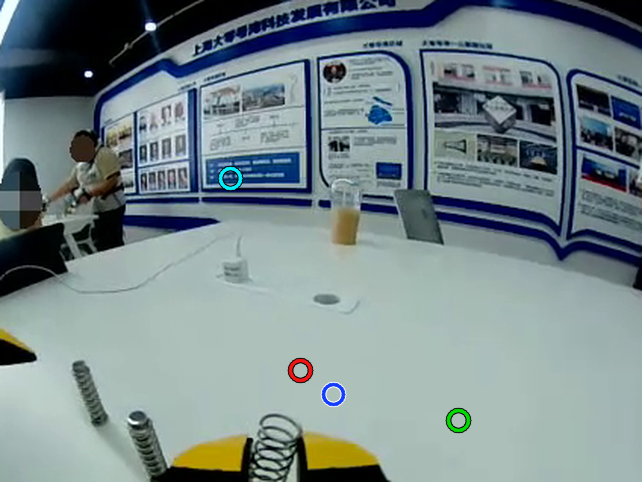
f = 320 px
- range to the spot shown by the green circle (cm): 21.8
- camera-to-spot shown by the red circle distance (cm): 28.7
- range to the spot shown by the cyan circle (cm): 275.4
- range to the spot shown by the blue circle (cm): 25.2
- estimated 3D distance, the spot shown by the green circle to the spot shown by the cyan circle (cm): 279.1
